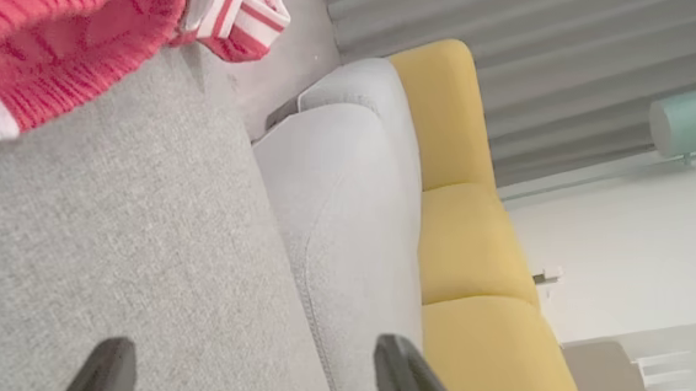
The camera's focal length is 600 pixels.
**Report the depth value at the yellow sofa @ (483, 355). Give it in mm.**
1451mm.

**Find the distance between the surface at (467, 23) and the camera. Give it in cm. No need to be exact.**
370cm.

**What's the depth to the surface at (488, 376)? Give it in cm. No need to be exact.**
136cm.

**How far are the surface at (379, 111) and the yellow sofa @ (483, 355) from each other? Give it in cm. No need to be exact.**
71cm.

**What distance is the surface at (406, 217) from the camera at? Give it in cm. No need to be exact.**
147cm.

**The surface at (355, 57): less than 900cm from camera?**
Yes.

